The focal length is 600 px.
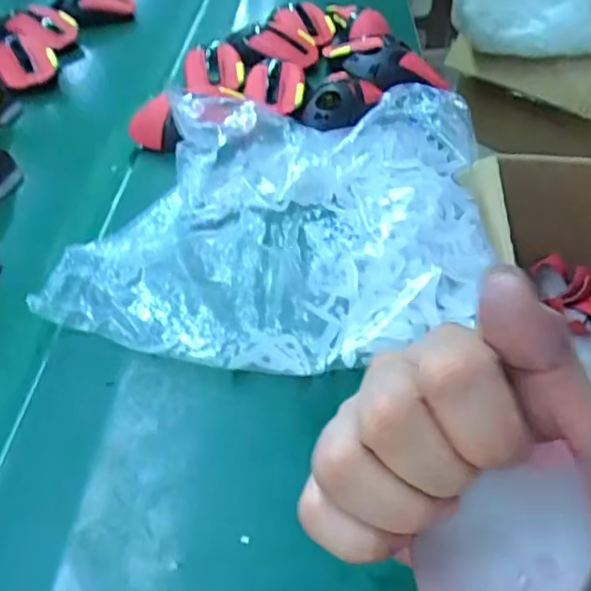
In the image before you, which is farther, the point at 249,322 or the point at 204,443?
the point at 249,322

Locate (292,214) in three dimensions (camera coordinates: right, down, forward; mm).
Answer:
(-3, -67, 503)

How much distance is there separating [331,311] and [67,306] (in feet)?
0.581

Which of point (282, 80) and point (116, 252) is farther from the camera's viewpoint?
point (282, 80)

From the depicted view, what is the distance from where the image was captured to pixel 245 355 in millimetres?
390

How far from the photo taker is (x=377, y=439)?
0.570ft

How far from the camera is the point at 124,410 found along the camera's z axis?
0.359 m

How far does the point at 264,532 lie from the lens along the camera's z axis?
1.014 feet

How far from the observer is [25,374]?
0.395m

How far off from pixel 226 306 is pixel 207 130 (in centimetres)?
15.7

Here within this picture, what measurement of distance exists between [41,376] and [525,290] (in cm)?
32.3

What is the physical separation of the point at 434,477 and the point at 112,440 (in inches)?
8.84

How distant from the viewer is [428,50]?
203.4cm

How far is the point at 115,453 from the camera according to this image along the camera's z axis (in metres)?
0.338

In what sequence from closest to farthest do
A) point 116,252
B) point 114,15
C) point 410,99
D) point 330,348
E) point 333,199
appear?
1. point 330,348
2. point 116,252
3. point 333,199
4. point 410,99
5. point 114,15

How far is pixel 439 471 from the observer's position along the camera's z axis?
174 millimetres

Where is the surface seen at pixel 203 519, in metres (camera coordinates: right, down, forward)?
(-0.048, 0.117, 0.314)

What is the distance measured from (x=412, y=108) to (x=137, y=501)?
0.415 metres

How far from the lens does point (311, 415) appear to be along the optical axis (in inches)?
14.19

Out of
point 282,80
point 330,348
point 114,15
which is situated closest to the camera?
point 330,348

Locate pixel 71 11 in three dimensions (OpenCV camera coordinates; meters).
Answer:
(-0.297, -0.376, 0.812)

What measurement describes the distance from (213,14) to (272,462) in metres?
1.053

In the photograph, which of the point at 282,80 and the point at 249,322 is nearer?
the point at 249,322
